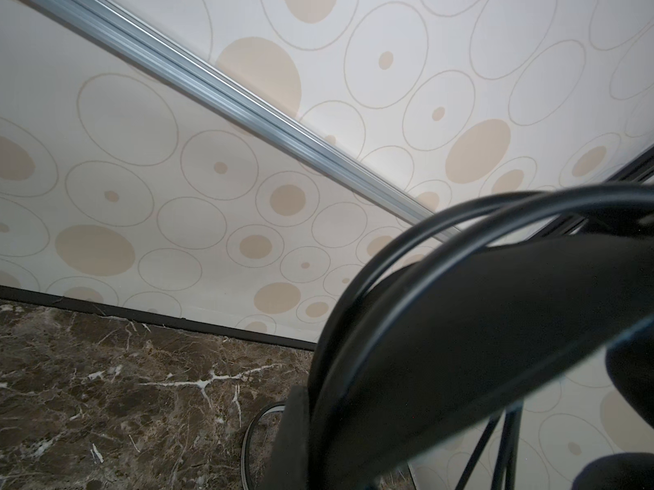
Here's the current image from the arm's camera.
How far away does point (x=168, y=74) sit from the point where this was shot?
The depth is 26.7cm.
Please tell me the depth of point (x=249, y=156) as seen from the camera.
About 37.8cm.
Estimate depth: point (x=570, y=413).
Point (x=570, y=413) sits about 53.5cm away.
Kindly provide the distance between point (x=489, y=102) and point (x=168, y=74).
Approximately 41.3cm.
